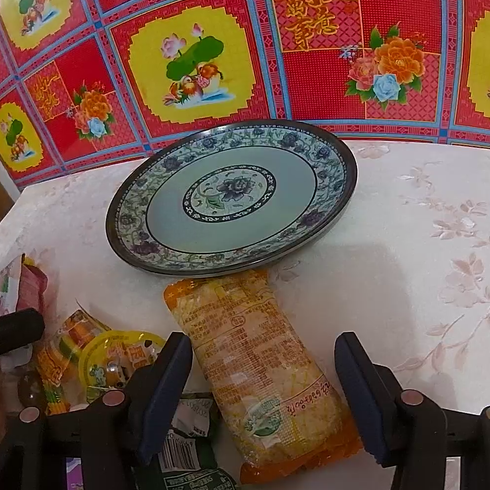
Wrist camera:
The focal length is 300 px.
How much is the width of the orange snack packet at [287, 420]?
Approximately 3.8 cm.

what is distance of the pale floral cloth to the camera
Roughly 13.0 cm.

